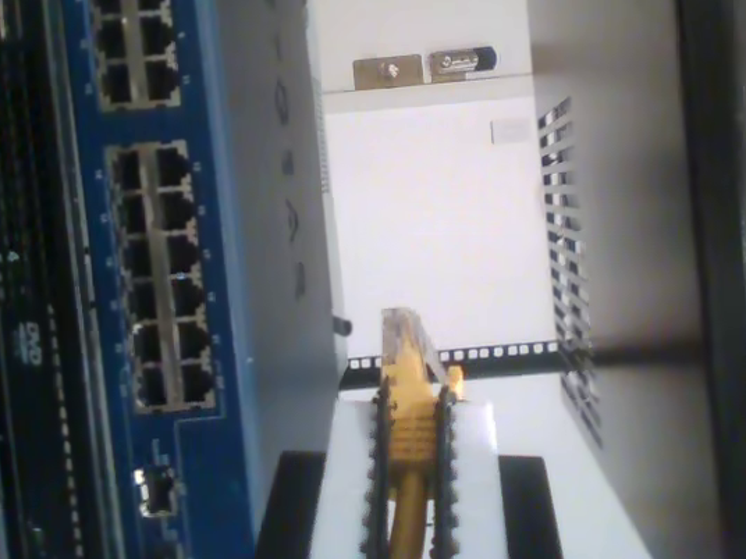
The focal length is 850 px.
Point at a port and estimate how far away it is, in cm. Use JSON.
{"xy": [155, 481], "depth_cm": 27.3}
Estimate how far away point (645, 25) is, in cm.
30.9
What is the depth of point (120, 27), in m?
0.266
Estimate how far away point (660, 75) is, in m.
0.294
